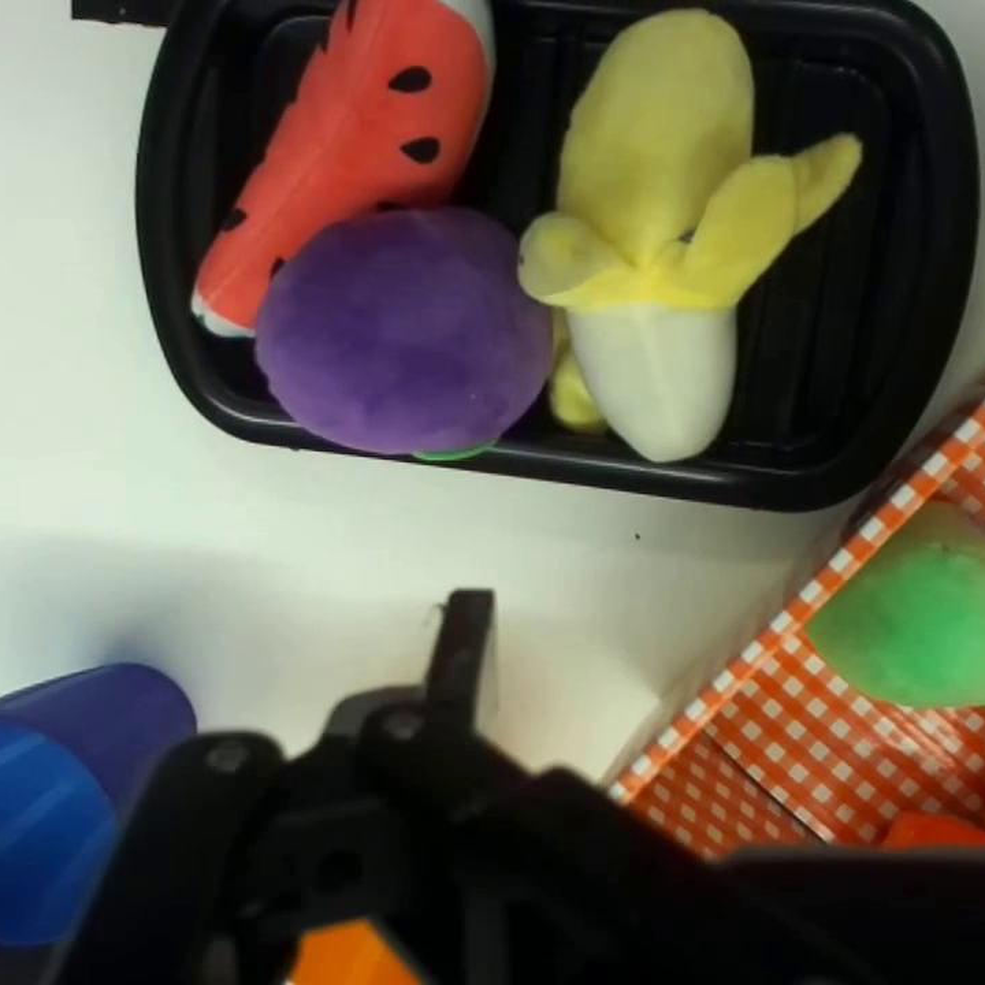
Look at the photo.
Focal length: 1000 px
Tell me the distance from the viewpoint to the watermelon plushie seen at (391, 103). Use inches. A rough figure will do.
11 in

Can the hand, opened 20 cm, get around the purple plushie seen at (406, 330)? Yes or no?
yes

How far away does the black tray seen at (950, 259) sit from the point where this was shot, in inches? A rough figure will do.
12 in

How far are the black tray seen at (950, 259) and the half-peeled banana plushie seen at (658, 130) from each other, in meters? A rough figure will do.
0.10 m

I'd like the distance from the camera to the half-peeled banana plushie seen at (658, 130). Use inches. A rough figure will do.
11 in

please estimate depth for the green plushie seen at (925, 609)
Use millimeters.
287 mm

